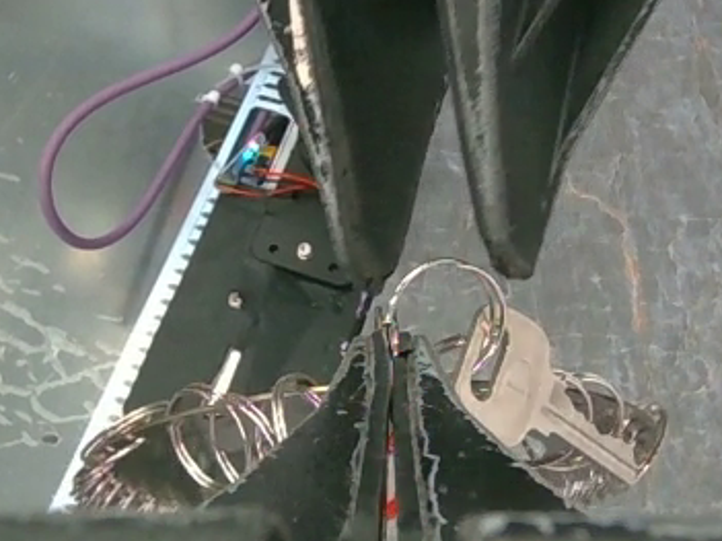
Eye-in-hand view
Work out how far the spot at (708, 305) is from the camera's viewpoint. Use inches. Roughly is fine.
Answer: About 22 inches.
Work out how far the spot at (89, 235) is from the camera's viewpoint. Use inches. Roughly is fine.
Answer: About 23 inches.
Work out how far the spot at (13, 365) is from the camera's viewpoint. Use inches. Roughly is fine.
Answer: About 21 inches.
